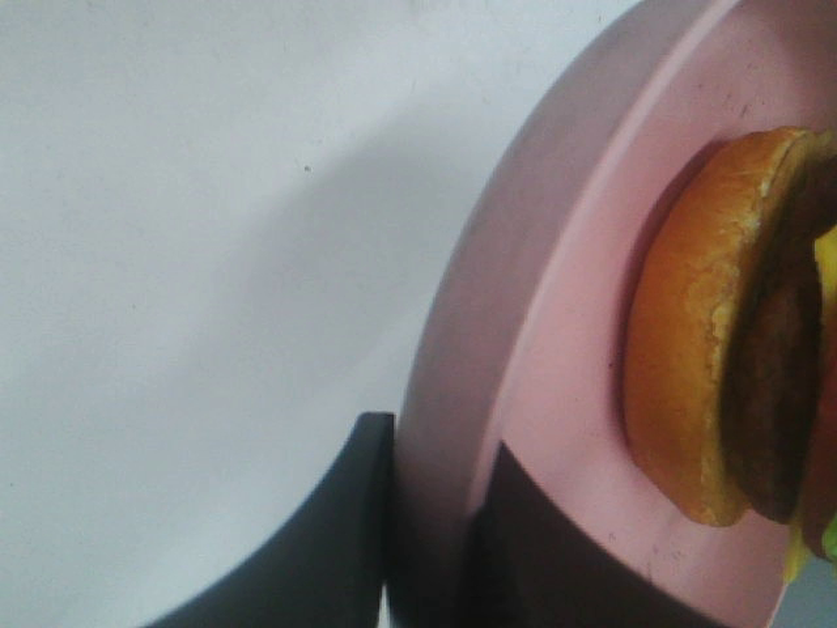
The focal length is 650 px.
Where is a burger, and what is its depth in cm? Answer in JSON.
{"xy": [706, 340], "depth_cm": 13.4}
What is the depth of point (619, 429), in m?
0.155
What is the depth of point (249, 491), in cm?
27.9
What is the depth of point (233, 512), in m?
0.275
